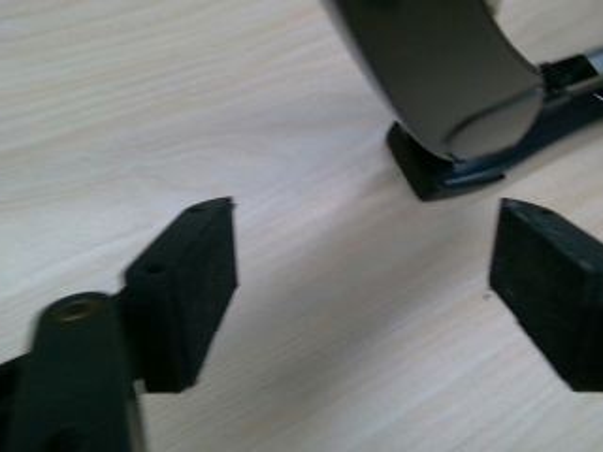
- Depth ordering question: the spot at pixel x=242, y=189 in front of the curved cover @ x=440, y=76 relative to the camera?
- No
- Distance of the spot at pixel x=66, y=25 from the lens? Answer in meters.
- 0.224 m
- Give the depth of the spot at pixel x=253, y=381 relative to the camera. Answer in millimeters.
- 170 mm
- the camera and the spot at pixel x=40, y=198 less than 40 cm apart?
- Yes
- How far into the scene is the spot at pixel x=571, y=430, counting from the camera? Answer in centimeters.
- 17.1 cm
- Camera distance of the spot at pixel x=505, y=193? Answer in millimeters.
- 210 mm
